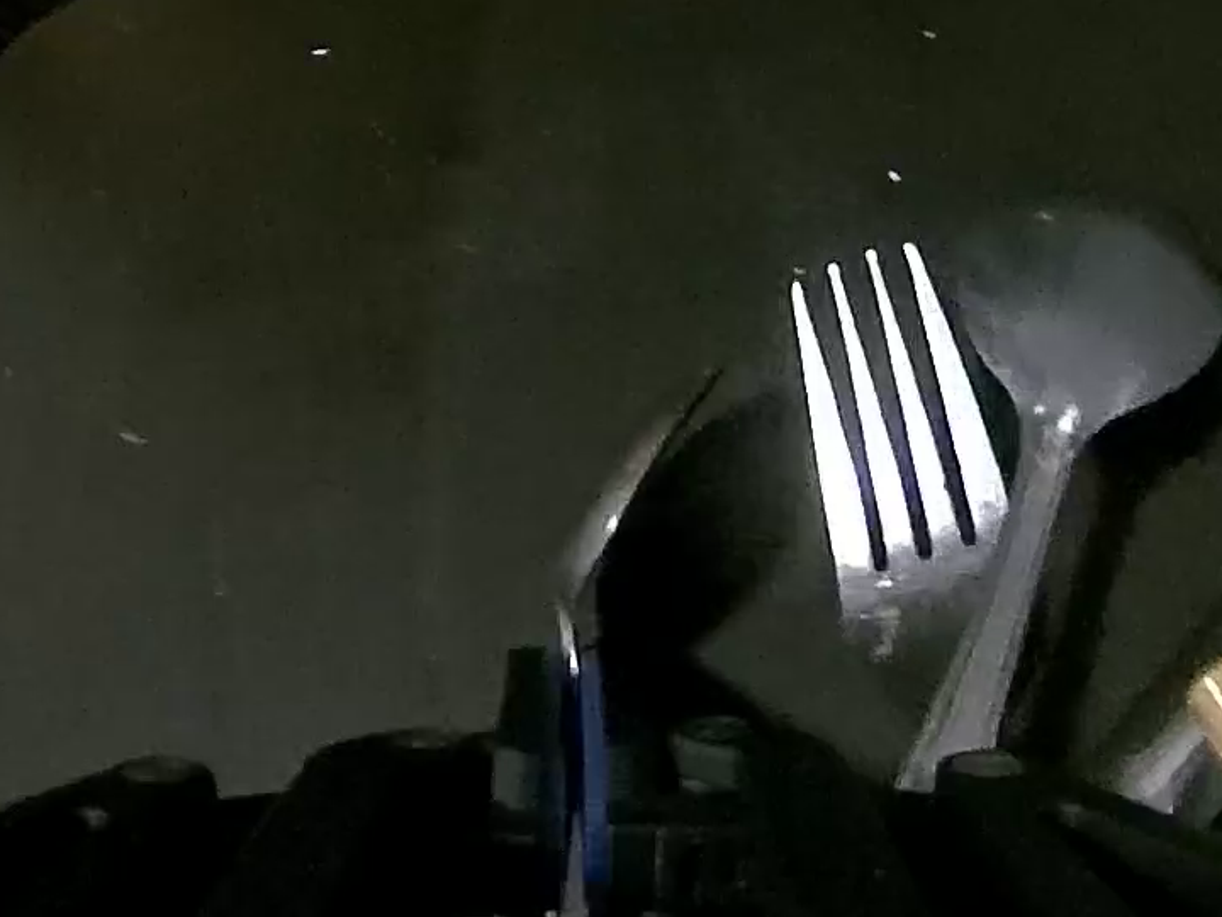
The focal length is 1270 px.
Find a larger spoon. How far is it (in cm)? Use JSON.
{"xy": [1090, 311], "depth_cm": 16.6}
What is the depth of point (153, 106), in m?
0.35
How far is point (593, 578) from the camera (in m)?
0.18
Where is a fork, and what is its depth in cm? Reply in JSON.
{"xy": [902, 542], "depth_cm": 16.5}
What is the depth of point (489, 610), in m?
0.19
